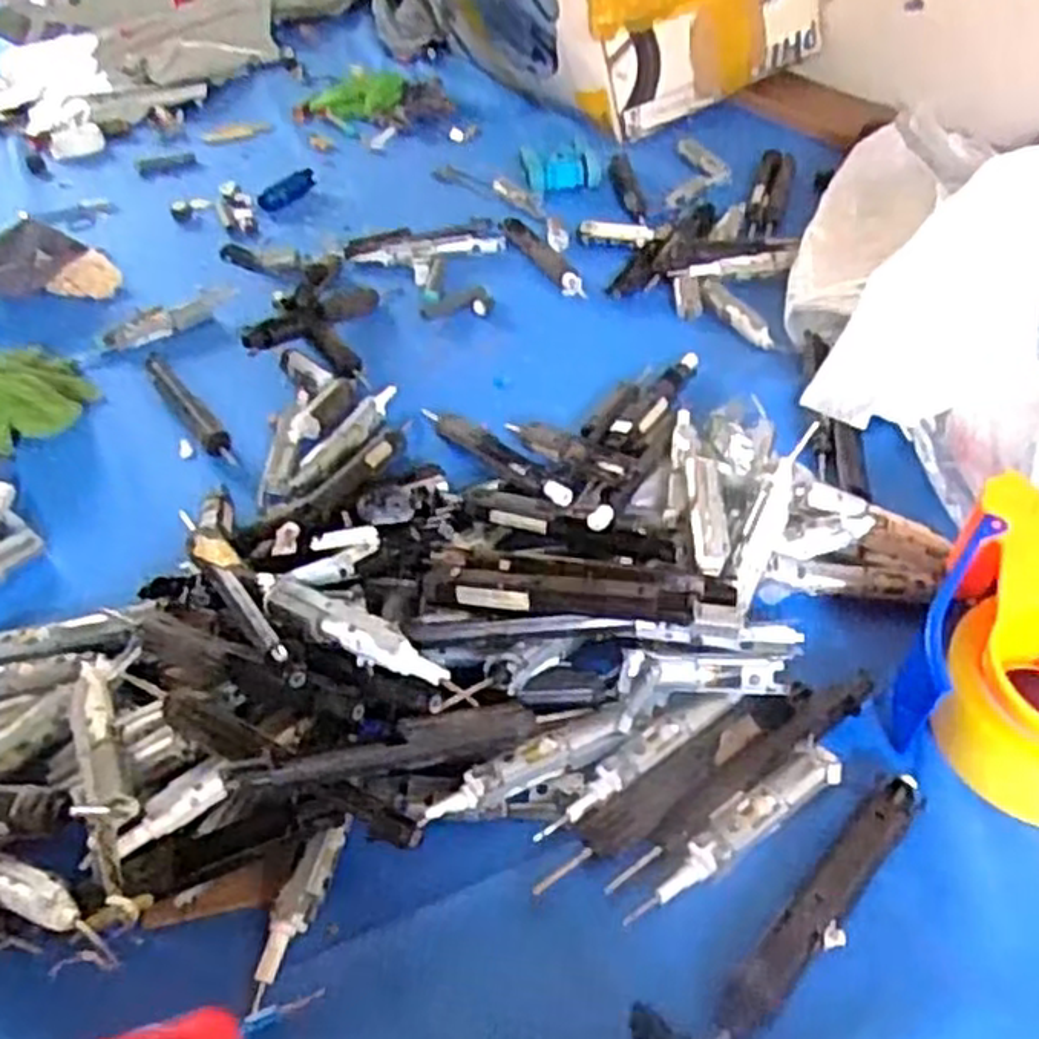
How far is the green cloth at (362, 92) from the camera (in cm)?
123.4
